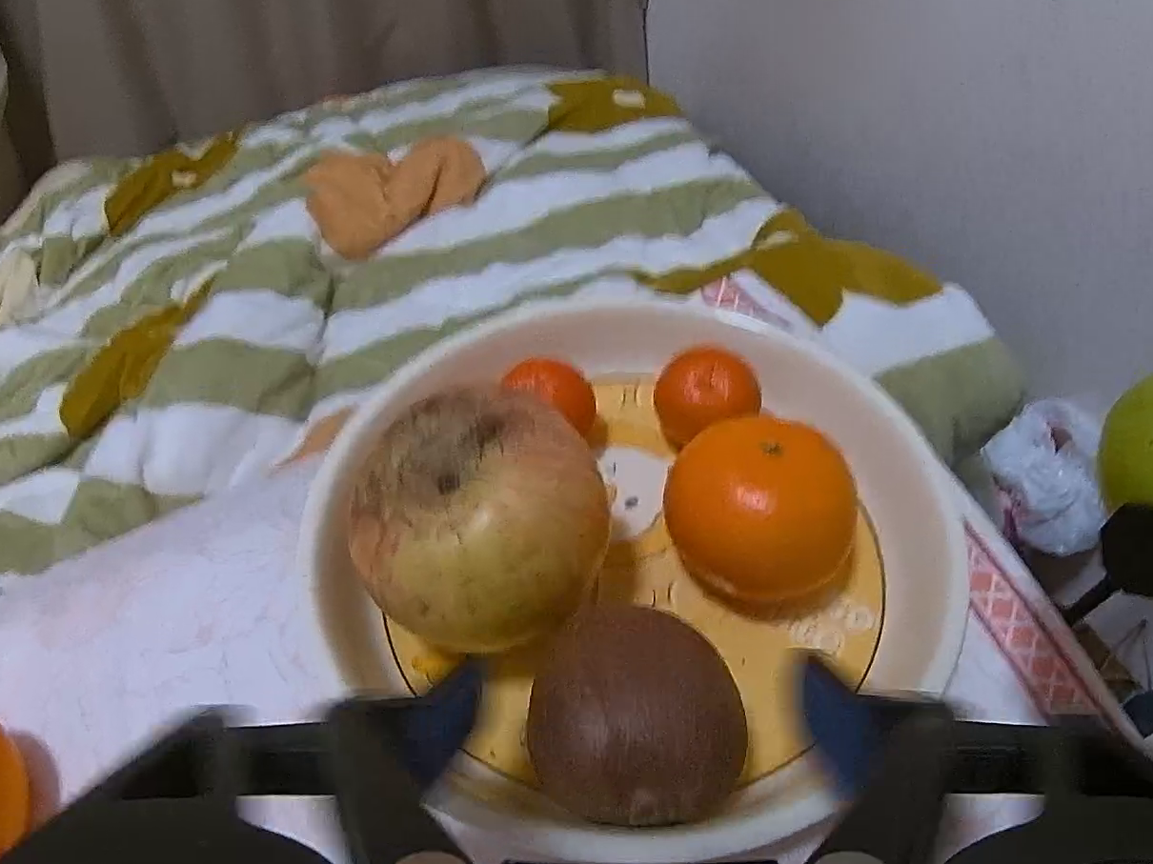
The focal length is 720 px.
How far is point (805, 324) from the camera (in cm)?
31.5
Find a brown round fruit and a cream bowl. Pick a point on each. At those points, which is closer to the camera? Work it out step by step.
Brown round fruit: at (637, 718), depth ≈ 15.3 cm
Cream bowl: at (918, 452), depth ≈ 22.3 cm
Comparison: 15.3 < 22.3
Answer: brown round fruit
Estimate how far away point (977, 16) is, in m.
0.53
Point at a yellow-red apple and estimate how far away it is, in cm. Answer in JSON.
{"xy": [479, 518], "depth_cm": 16.4}
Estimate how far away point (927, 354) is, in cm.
44.8
